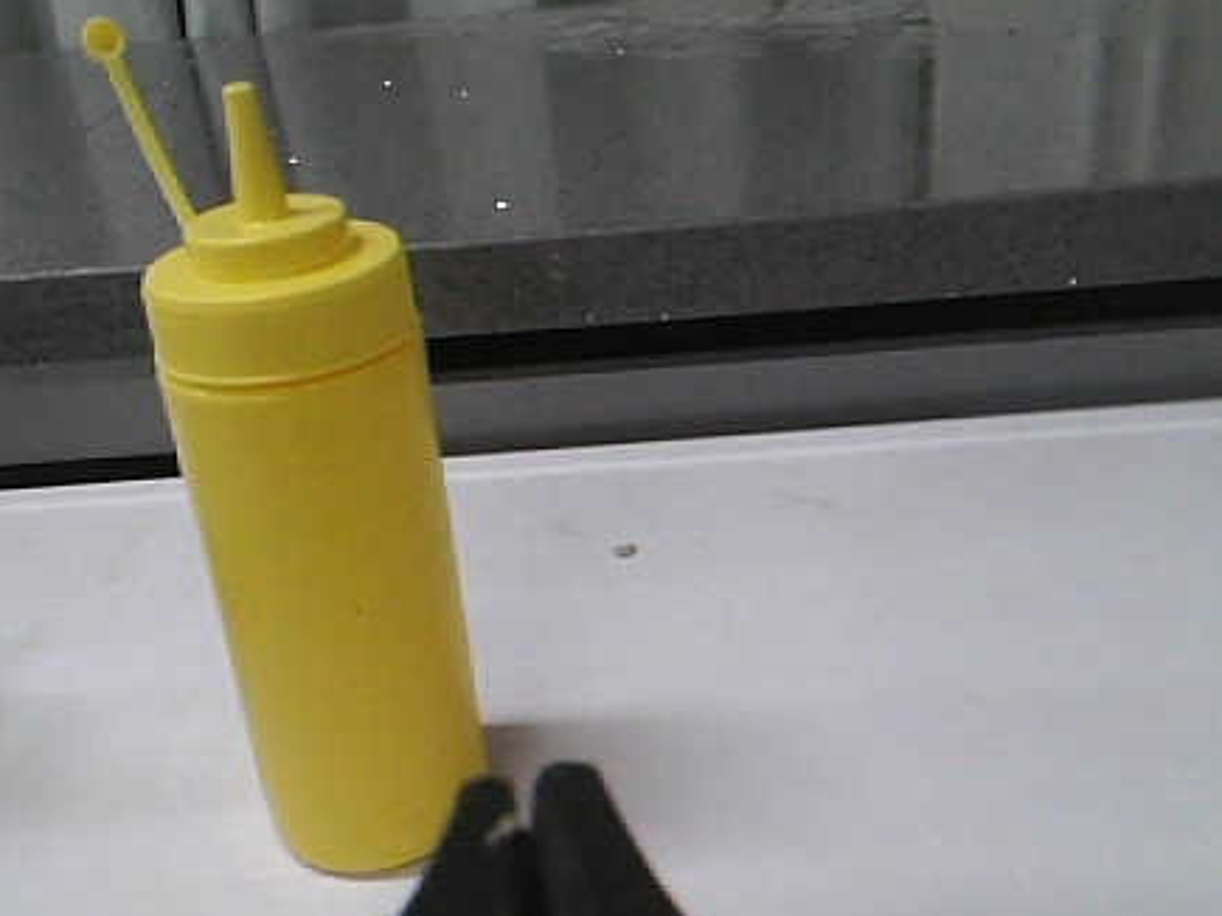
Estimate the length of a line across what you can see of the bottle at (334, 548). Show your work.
Real size ≈ 20.3 cm
Edges: (231, 86), (406, 867)
Size in pixels = √((406 − 231)² + (867 − 86)²) = 800 px
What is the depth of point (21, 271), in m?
0.570
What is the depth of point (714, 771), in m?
0.398
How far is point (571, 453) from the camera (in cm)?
58.9
